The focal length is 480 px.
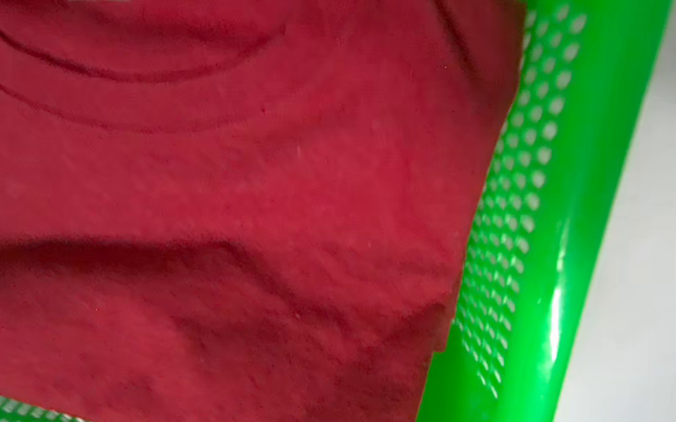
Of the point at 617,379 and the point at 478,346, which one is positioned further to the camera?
the point at 617,379

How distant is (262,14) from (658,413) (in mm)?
285

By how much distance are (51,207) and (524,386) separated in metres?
0.213

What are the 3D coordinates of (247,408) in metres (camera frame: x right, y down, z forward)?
(-0.040, 0.082, 0.203)

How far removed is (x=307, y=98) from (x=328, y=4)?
31mm

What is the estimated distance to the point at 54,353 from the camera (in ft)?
0.709

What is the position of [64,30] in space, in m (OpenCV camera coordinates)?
(-0.106, -0.064, 0.200)

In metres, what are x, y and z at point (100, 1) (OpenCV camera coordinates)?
(-0.091, -0.074, 0.198)

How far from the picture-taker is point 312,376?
0.207 m

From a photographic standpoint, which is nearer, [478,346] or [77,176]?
[478,346]

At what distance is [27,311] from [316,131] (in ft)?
0.499

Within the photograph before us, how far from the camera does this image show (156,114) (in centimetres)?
20.2

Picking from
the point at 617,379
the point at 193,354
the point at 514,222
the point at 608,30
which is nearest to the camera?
the point at 608,30

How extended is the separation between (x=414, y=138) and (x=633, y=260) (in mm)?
142

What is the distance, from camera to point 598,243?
14.4 cm

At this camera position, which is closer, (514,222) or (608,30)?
(608,30)

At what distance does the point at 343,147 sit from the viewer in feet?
0.638

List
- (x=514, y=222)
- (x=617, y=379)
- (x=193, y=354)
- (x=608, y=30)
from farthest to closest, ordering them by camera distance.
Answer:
(x=617, y=379) > (x=193, y=354) > (x=514, y=222) > (x=608, y=30)

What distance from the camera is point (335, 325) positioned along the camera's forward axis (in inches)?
8.35

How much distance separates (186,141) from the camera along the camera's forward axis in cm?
20.4

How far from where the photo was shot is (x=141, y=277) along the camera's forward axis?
217 millimetres

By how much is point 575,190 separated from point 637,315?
14.9cm

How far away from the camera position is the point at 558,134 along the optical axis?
0.483 feet
